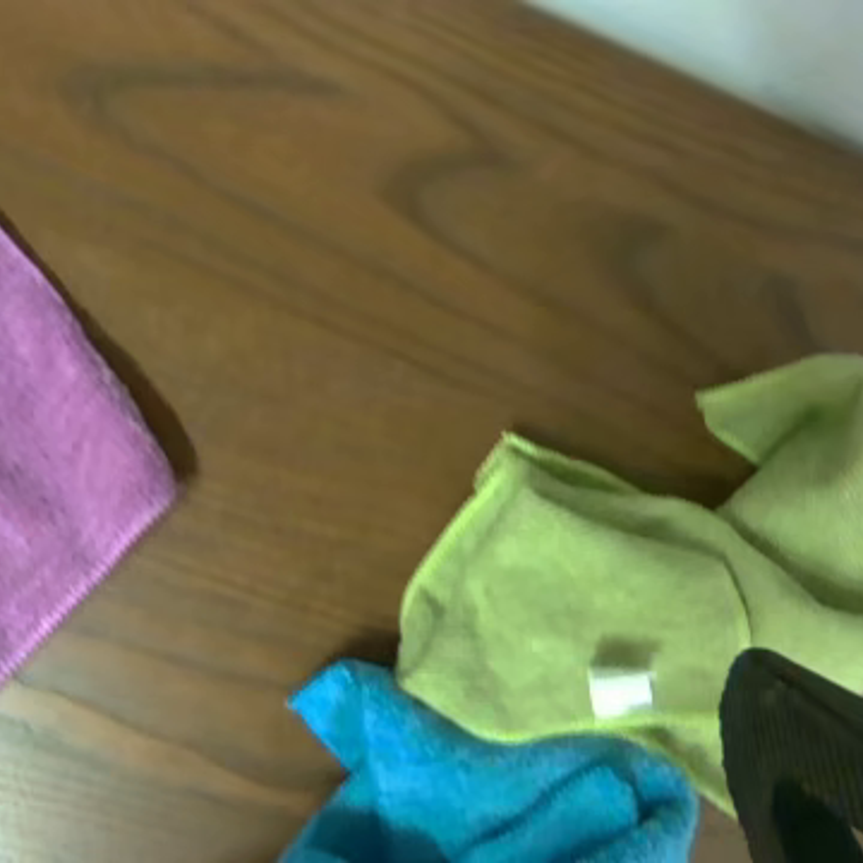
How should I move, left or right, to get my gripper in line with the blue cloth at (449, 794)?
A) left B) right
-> B
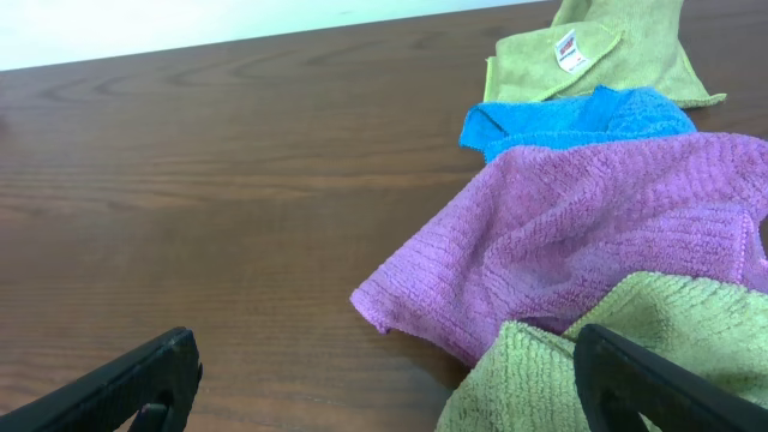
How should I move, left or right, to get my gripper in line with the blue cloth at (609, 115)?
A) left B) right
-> B
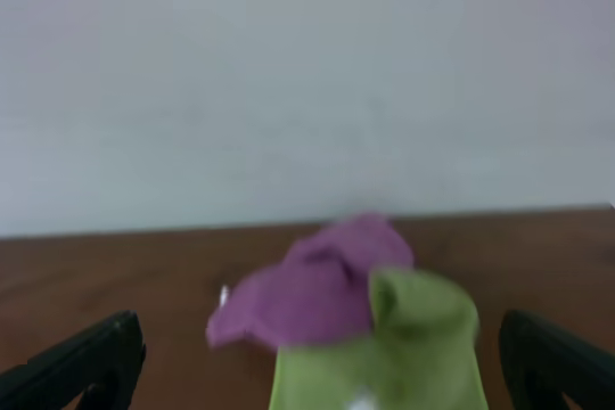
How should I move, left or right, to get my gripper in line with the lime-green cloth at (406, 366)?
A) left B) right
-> B
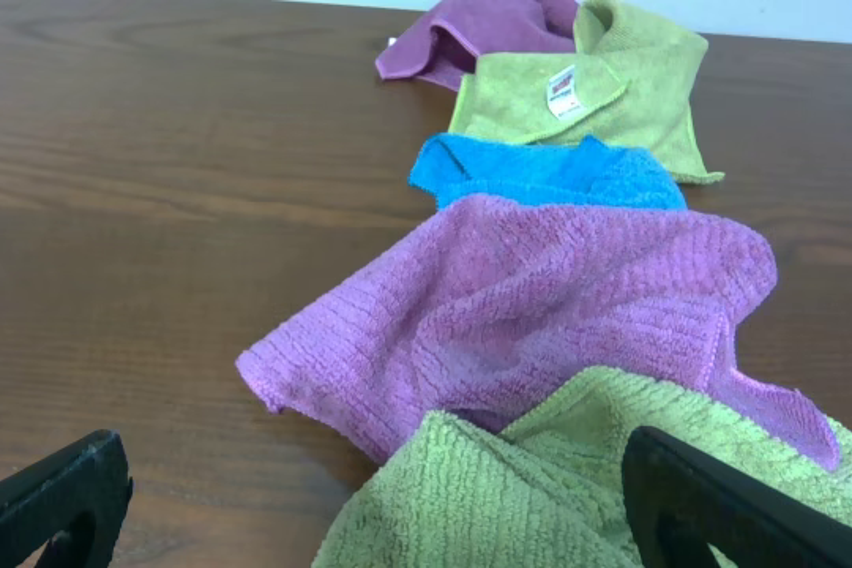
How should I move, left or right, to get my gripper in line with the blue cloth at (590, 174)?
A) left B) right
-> B
